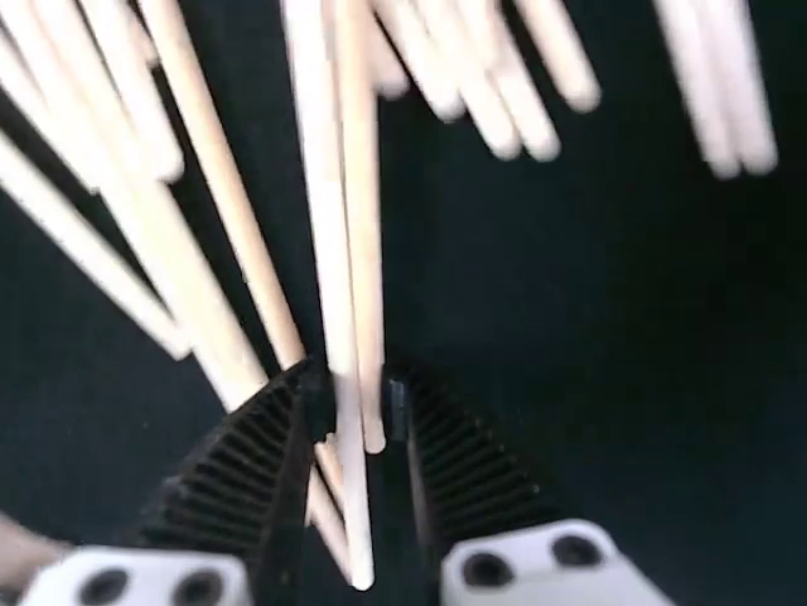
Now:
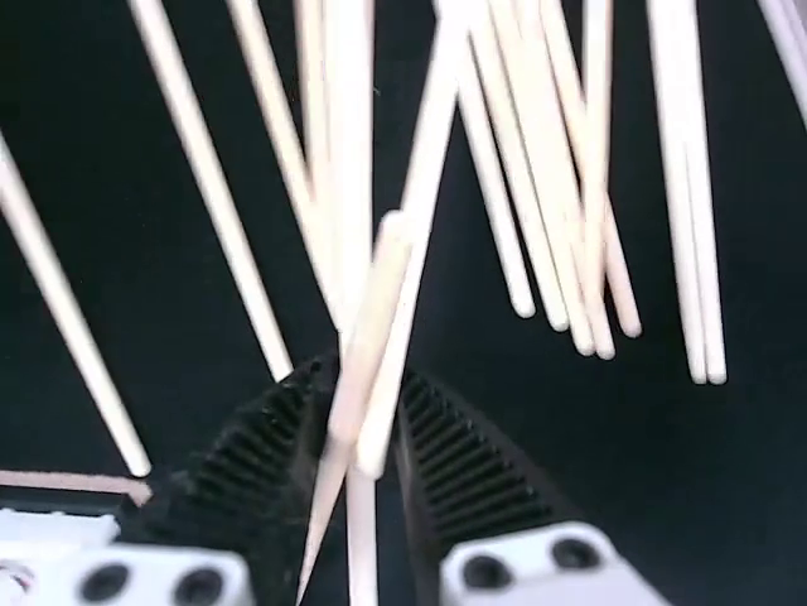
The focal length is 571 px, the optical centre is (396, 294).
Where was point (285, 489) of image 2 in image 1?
on the gripper
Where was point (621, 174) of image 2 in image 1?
out of view
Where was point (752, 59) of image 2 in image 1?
out of view
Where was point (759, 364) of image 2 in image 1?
out of view
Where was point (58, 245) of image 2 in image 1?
out of view
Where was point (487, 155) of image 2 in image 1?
out of view
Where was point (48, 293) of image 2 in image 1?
out of view
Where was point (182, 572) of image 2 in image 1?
on the gripper
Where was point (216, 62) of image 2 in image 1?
out of view
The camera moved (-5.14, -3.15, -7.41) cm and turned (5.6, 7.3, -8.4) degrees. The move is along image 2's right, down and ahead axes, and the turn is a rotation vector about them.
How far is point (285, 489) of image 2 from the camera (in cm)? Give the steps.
Match in image 1: it moves with the camera, so can't triangulate
Estimated depth ≈ 9.4 cm
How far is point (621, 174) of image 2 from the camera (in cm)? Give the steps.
Match in image 1: out of view, so can't triangulate
Estimated depth ≈ 16.6 cm
